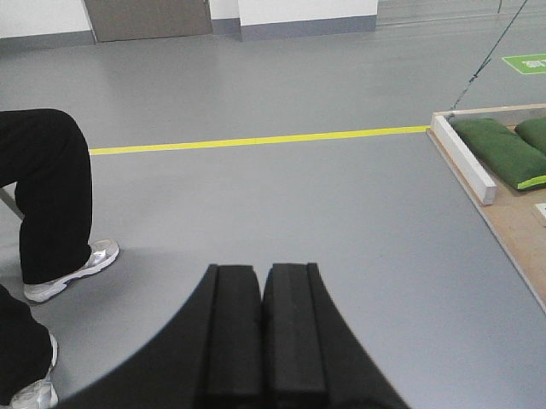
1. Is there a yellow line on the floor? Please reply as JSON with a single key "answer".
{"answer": "yes"}
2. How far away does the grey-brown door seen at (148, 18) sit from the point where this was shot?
3.27 m
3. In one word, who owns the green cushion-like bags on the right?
Unknown
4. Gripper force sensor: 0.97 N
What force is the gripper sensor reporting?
0.97 N
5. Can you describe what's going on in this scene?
The view shows a smooth grey floor with a line running across it and dark gripper fingers at the bottom edge. On the left are the legs of someone in black trousers and light shoes, and on the right is a shallow wooden tray or platform holding green cushion-like bags. A wall and the lower part of what looks like a door are in the background.
